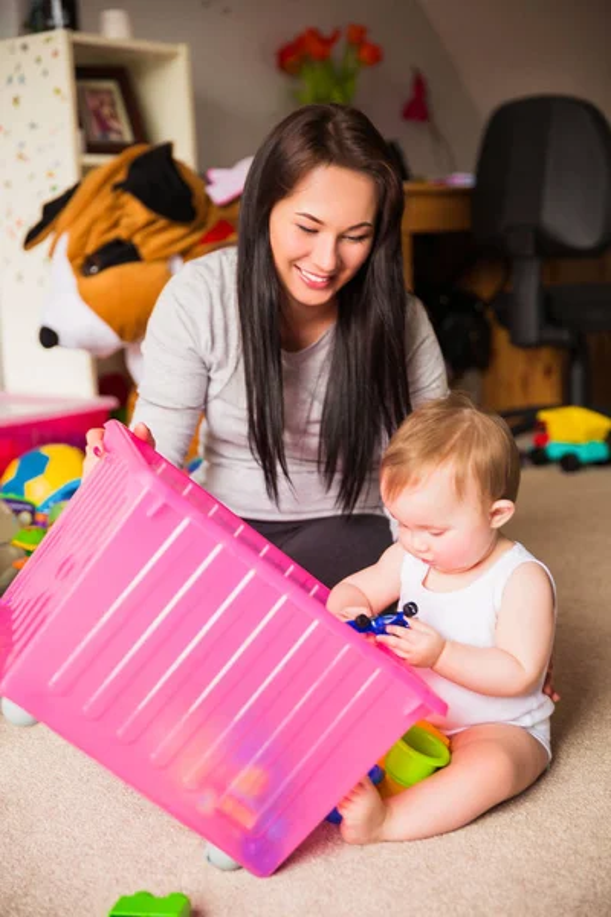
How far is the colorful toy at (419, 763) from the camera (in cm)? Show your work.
Edge pixels: (380, 788), (449, 743)
True size: about 8.2 cm
Size in the image = sqrt((449 - 380)^2 + (788 - 743)^2) = 82 px
Focal length: about 1010 px
Depth = focal length * true size / size in the image = 1010 * 8.2 / 82 = 101.0 cm
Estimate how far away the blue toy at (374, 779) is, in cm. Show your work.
Edge pixels: (382, 769), (331, 824)
True size: about 7.4 cm
Size in the image = sqrt((382 - 331)^2 + (824 - 769)^2) = 75 px
Depth = focal length * true size / size in the image = 1010 * 7.4 / 75 = 99.7 cm
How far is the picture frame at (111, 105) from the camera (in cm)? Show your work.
Edge pixels: (111, 66), (111, 154)
True size: about 20.5 cm
Size in the image = 154 - 66 = 88 px
Depth = focal length * true size / size in the image = 1010 * 20.5 / 88 = 235.3 cm
